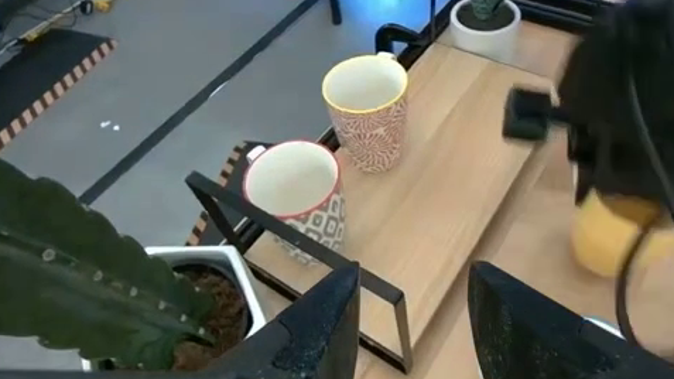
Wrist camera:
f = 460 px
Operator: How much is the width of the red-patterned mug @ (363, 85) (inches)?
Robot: Roughly 3.0 inches.
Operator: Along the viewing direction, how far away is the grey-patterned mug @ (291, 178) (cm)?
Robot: About 41.8 centimetres.
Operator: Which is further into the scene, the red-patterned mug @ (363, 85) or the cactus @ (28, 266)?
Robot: It's the red-patterned mug.
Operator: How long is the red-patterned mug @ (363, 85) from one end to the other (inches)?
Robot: Roughly 5.0 inches.
